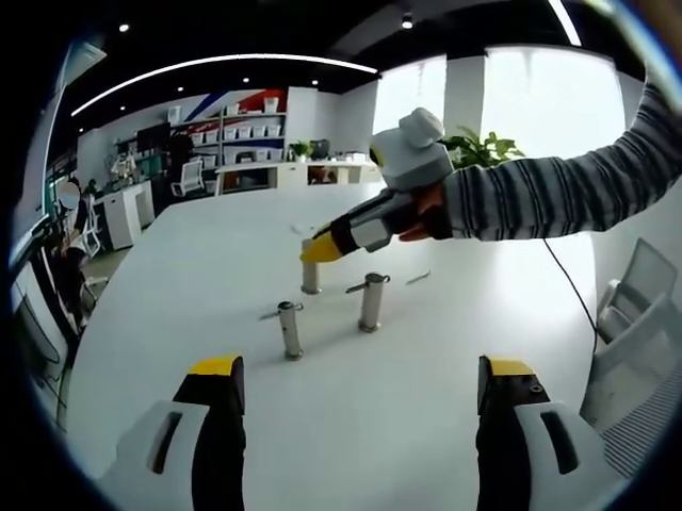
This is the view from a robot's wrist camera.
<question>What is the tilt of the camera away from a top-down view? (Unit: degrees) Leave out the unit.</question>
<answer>63</answer>
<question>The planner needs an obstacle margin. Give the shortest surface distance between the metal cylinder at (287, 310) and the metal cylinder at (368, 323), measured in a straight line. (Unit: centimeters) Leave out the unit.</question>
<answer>7.1</answer>
